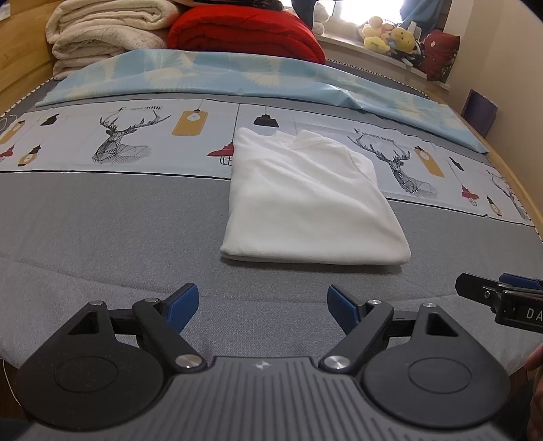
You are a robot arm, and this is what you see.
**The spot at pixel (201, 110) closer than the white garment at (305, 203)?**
nope

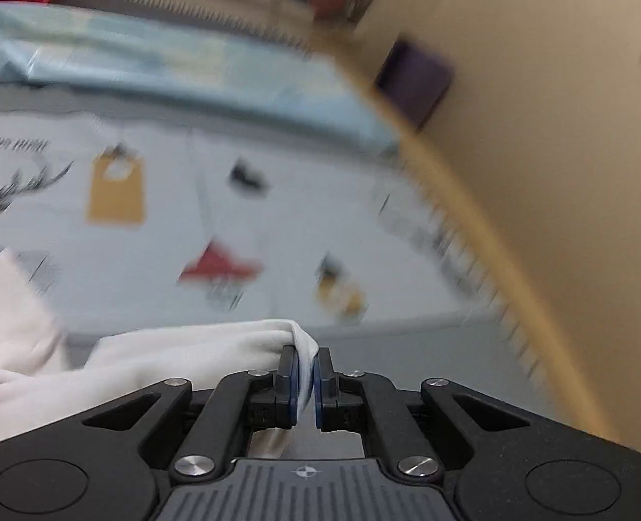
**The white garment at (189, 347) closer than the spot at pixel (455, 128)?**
yep

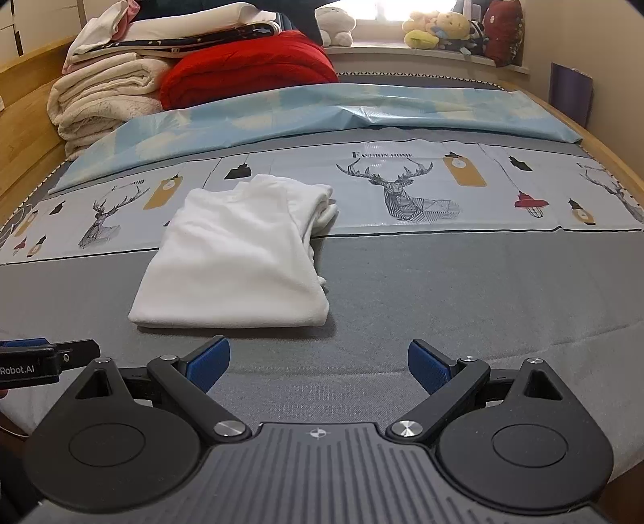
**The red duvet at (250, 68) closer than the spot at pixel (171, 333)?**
nope

